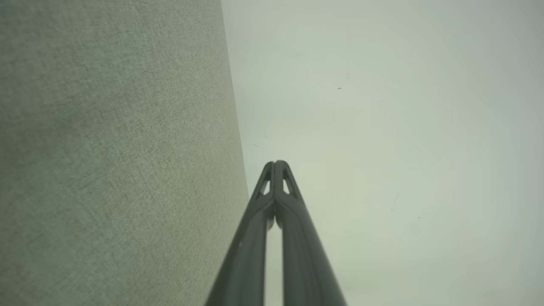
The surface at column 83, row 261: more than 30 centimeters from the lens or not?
No
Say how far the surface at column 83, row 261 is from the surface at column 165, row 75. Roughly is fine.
About 18 centimeters
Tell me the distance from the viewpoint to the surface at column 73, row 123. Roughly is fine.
About 12 centimeters
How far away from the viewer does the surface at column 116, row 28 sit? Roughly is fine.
About 15 centimeters
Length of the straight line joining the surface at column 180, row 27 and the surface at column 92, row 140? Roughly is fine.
About 18 centimeters
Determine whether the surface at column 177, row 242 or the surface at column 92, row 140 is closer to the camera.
The surface at column 92, row 140
